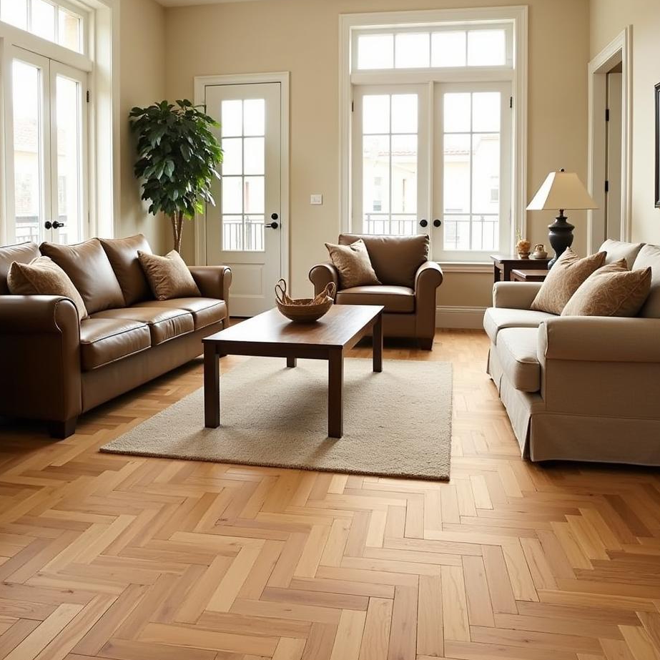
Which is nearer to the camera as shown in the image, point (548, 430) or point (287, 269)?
point (548, 430)

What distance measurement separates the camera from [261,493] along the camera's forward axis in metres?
2.68

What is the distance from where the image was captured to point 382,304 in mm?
5729

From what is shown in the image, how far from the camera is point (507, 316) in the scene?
165 inches

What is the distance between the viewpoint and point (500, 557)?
2.14 metres

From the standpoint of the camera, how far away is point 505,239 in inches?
266

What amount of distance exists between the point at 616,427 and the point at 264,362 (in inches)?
105

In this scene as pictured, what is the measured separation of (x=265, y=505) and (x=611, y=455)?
1.42 m

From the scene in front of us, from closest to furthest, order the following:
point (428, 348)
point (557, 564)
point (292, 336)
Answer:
point (557, 564) → point (292, 336) → point (428, 348)

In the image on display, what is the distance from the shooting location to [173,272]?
5.09m

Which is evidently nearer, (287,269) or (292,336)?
(292,336)

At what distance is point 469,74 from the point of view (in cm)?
662

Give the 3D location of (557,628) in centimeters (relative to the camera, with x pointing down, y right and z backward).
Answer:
(73, 55, -175)

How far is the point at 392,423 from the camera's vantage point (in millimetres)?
3532

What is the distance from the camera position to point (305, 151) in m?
6.94

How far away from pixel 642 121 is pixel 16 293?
4.02 meters

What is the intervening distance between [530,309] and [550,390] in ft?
5.59

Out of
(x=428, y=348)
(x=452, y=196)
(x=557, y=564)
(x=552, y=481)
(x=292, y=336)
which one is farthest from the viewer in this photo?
(x=452, y=196)

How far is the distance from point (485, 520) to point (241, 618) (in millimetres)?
982

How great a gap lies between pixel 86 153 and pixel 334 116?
2.27 meters

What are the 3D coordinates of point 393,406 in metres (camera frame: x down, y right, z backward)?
(0.41, 0.34, -3.85)

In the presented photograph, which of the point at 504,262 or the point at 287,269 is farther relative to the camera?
the point at 287,269

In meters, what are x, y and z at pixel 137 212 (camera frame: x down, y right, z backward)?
(-1.07, -1.75, -6.63)
